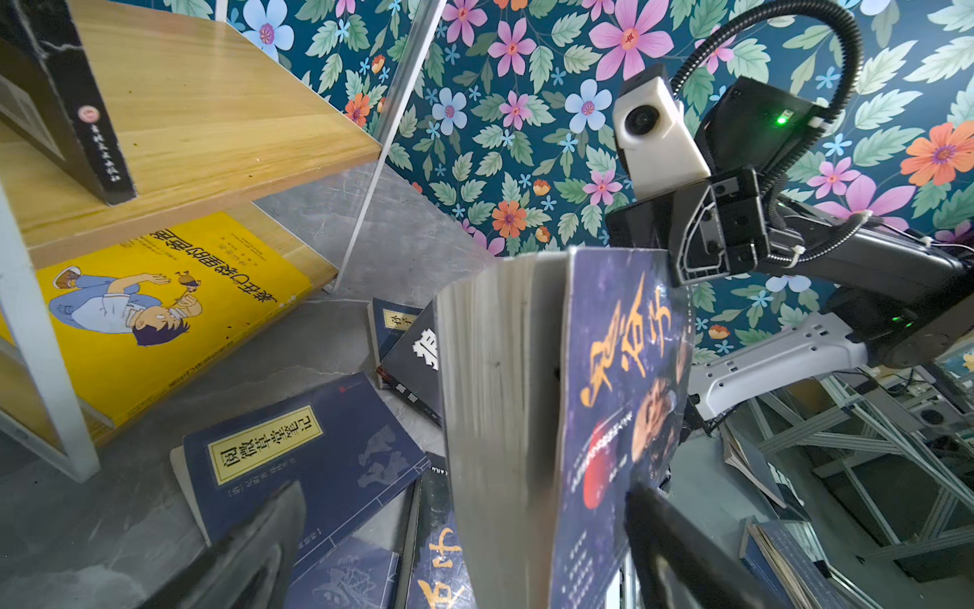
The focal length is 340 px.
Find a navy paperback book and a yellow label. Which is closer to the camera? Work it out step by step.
Navy paperback book: pixel (329, 438), depth ~ 33.7 cm
Yellow label: pixel (238, 453), depth ~ 27.6 cm
Compare the depths: 27.6 < 33.7
Closer to the camera: yellow label
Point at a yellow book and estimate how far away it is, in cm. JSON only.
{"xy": [153, 303], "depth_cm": 29.5}
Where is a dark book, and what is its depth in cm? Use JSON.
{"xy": [411, 364], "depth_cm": 43.5}
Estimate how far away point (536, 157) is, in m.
0.76
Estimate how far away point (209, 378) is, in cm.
33.0
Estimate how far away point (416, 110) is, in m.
0.82
